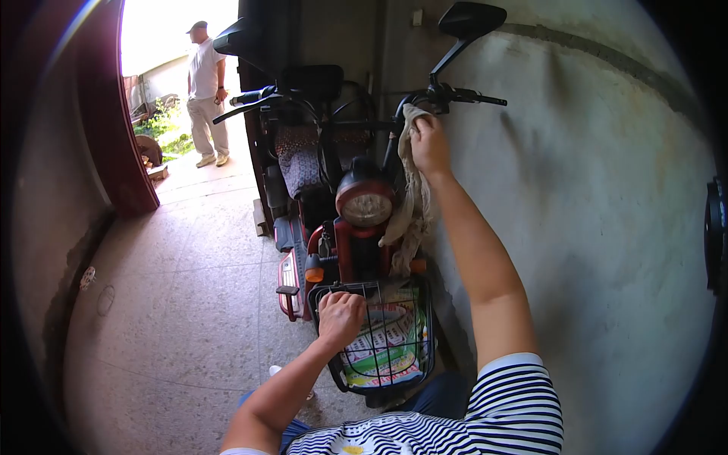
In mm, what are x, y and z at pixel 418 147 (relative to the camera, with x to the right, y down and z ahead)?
(83, -141, 351)

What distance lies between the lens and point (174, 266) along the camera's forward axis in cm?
116.4

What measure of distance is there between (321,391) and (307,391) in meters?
0.642

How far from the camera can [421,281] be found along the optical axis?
1.777 ft

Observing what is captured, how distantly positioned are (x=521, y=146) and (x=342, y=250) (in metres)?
0.495

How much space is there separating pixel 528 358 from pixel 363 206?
15.28 inches

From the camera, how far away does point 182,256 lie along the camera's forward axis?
1.232 m

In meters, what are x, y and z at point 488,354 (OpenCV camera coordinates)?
(0.145, 0.142, 0.224)

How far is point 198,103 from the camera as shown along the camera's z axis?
163.1 centimetres

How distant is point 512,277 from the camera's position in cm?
25.7

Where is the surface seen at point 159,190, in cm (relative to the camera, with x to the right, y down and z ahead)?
(-231.0, -49.9, 178.2)

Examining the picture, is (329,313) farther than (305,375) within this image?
Yes

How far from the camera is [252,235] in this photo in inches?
55.09

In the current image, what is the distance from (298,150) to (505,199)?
863 millimetres

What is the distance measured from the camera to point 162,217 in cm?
146.8

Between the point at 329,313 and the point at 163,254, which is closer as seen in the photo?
the point at 329,313

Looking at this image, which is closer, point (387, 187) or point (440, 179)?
point (440, 179)

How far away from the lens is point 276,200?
1.235 metres

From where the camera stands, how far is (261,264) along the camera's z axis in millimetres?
1250

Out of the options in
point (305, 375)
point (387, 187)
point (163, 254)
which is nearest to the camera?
point (305, 375)

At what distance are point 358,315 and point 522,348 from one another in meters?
0.283

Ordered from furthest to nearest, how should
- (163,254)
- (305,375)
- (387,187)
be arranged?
(163,254) → (387,187) → (305,375)

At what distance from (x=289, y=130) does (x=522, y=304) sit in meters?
1.246
